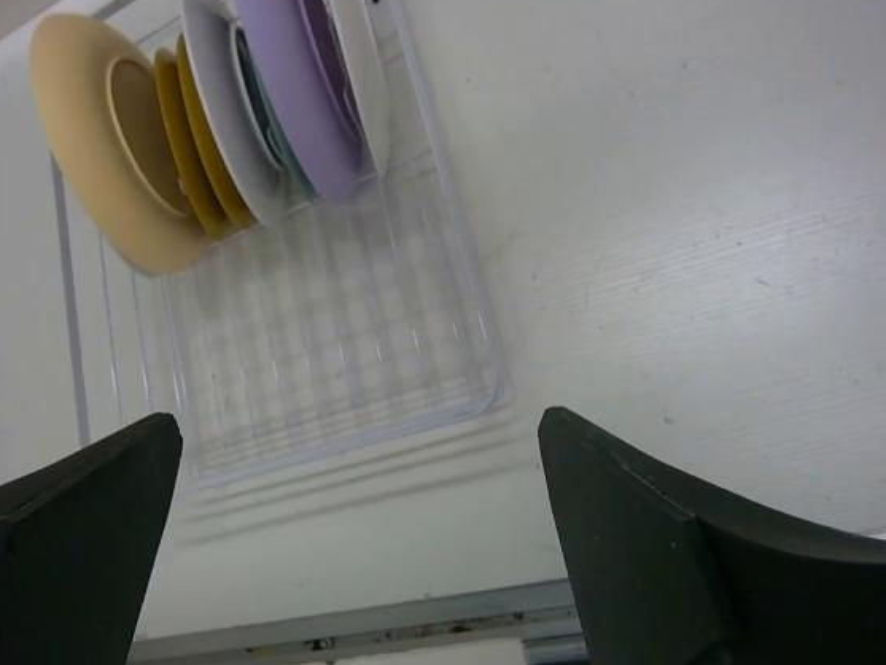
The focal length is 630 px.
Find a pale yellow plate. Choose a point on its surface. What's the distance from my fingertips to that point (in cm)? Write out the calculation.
Where the fingertips would meet: pixel (357, 421), depth ≈ 14.9 cm
Pale yellow plate: pixel (93, 80), depth ≈ 40.5 cm
Ahead = object depth - fingertip depth = 40.5 - 14.9 = 25.6 cm
Right of the fingertips ≈ -18.1 cm
Down from the fingertips ≈ -18.8 cm
Distance = √(ahead² + right² + down²) = √(25.6² + (-18.1)² + (-18.8)²) = 36.6 cm
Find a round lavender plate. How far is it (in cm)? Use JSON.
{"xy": [283, 16], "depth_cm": 35.2}
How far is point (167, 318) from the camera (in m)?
0.57
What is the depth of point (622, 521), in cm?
9.8
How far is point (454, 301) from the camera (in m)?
0.47
